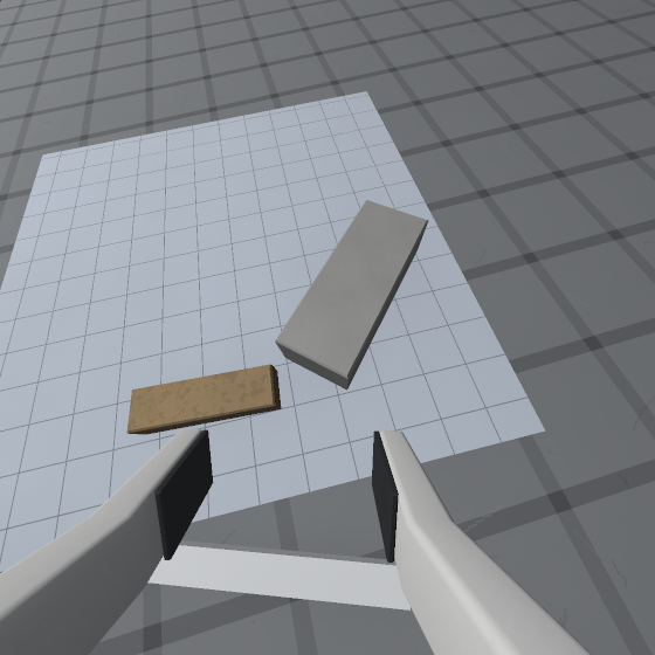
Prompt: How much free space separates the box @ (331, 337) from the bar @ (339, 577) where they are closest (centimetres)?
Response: 6

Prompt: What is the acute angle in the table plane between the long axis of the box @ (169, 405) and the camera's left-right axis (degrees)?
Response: 10

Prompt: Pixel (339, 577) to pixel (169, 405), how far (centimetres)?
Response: 9

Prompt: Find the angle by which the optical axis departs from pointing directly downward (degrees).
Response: 24

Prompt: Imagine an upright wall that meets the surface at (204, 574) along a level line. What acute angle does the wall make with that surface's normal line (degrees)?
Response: 0

